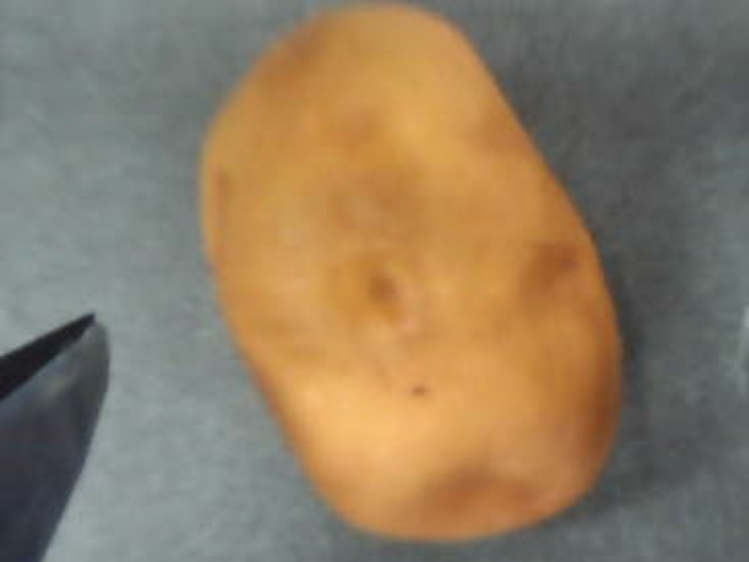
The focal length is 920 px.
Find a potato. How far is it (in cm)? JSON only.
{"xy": [407, 276], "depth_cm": 13.3}
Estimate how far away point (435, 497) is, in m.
0.14
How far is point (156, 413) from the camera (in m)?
0.18
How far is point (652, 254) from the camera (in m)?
0.19
